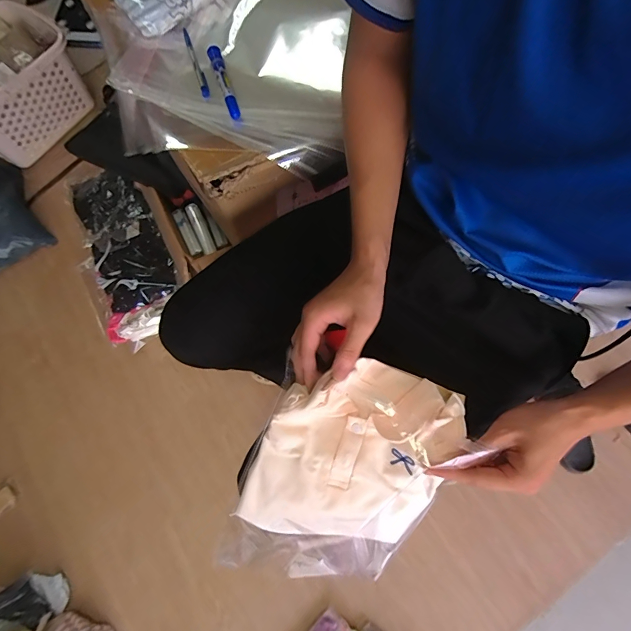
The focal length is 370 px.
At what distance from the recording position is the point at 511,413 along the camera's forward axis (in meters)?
0.367

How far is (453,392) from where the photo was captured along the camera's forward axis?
396 mm

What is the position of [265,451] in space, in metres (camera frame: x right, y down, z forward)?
(-0.059, 0.159, 0.433)

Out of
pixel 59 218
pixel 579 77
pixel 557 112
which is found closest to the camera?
pixel 579 77

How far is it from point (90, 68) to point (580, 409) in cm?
170.7

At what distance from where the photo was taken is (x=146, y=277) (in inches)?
37.82

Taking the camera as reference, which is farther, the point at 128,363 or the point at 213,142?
the point at 128,363

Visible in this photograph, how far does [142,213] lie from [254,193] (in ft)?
2.218

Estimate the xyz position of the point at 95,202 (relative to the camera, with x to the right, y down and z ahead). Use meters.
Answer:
(-0.663, -0.340, 1.118)

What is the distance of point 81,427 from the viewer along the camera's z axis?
3.141 feet

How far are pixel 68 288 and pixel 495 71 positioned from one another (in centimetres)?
120.7

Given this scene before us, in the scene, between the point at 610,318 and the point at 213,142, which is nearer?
the point at 610,318

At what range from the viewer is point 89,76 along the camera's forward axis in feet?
4.216

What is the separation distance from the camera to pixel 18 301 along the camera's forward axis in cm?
106.5

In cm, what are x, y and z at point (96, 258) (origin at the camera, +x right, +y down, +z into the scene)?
(-61.4, -16.1, 104.1)

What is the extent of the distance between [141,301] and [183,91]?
55.6cm

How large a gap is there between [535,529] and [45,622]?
1.118 m

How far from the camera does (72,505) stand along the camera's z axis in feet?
2.942

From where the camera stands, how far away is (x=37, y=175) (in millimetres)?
1197

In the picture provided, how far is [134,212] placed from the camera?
44.00 inches

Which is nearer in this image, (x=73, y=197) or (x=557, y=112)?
(x=557, y=112)

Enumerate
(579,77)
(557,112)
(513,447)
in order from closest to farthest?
(579,77), (557,112), (513,447)

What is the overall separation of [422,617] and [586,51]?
1036 mm
